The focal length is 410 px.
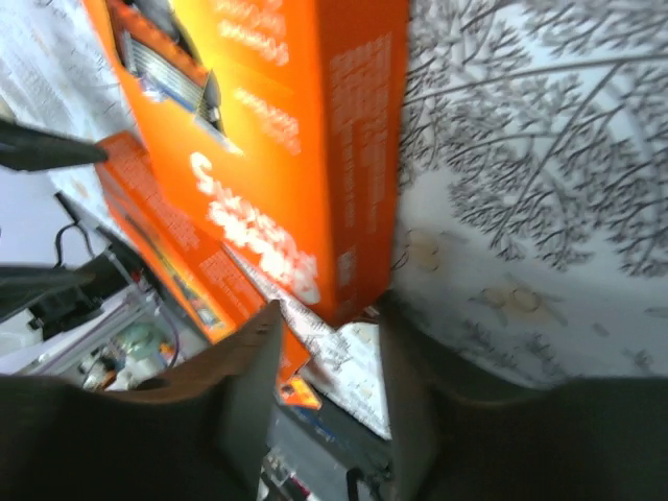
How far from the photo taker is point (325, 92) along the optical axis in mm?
73

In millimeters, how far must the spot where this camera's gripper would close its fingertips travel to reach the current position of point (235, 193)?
53

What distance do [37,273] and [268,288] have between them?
0.368 ft

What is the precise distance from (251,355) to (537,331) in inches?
2.81

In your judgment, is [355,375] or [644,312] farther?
[355,375]

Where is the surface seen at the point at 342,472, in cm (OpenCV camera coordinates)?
(0.8, 21.2, 39.7)

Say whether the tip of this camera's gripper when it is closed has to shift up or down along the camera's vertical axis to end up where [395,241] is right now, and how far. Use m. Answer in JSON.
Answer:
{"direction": "up", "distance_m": 0.023}

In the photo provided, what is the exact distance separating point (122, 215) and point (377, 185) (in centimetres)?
23.9

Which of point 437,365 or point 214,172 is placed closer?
point 437,365

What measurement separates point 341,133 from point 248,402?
0.058 meters

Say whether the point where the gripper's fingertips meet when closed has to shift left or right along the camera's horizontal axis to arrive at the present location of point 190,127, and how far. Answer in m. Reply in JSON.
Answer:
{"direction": "left", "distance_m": 0.042}

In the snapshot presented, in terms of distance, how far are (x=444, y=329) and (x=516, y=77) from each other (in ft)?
0.268

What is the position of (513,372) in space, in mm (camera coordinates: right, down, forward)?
(53, 35, 120)

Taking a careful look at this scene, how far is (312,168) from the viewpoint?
3.39 inches

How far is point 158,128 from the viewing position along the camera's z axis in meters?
0.142

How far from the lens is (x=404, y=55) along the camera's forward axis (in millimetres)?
83

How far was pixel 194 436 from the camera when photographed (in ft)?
0.175

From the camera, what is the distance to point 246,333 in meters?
0.107

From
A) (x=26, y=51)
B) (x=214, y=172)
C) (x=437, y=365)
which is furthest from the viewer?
(x=26, y=51)

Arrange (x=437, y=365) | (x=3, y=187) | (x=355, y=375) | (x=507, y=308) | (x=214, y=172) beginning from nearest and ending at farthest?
(x=437, y=365) → (x=507, y=308) → (x=214, y=172) → (x=355, y=375) → (x=3, y=187)

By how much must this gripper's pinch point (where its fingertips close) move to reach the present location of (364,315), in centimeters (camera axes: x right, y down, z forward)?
(1.3, 0.5, 1.4)

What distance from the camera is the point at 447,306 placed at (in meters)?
0.124

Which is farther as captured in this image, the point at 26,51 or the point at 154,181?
the point at 26,51

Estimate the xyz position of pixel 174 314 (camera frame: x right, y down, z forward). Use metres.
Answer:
(-0.233, 0.087, 0.596)

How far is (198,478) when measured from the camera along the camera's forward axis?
6.2 centimetres

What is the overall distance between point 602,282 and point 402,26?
2.54 inches

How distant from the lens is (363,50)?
0.243 feet
